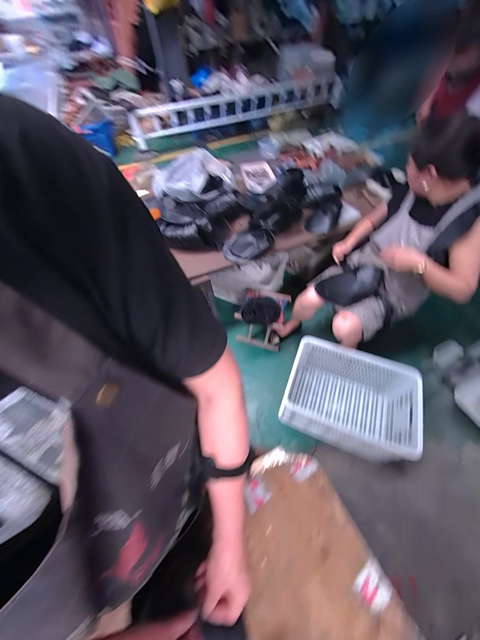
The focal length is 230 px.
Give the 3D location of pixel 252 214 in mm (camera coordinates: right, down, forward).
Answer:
(66, -561, 1239)

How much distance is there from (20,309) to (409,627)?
693 mm

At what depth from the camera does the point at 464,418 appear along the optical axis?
1.08m

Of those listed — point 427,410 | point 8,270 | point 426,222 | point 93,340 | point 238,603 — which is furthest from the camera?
point 427,410

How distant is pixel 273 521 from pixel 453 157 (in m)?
1.27

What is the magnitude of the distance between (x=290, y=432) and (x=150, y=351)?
118.4 centimetres

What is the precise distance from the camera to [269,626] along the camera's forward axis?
0.38m

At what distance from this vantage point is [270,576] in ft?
1.36

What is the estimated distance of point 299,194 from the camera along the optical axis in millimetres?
1258

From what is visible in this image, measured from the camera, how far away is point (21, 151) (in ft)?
0.40

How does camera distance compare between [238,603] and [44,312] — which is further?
[238,603]

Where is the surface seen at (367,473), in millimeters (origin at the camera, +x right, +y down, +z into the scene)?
(585, 702, 1064)

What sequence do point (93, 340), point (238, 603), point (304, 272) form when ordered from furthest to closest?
point (304, 272)
point (238, 603)
point (93, 340)

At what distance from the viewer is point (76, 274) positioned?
145 mm

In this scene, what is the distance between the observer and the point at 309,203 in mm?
1365

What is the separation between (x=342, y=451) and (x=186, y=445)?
3.573ft

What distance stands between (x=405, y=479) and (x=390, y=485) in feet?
0.28

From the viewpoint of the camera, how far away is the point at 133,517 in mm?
210

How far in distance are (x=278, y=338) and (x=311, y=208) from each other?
2.603 feet

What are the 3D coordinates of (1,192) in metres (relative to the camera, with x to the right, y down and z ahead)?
(-0.121, -0.065, 0.118)

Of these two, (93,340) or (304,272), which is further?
(304,272)

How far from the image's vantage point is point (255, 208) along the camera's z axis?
4.296 ft
